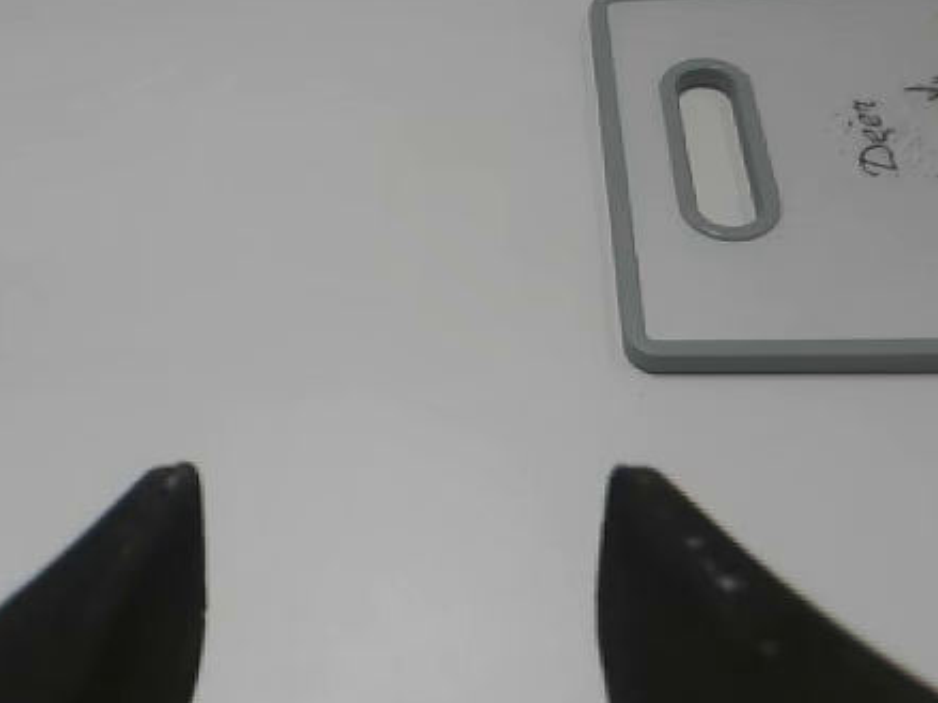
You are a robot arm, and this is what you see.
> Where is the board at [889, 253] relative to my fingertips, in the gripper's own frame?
19.3cm to the right, 6.6cm down and 28.4cm forward
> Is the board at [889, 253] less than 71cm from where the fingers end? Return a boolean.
true
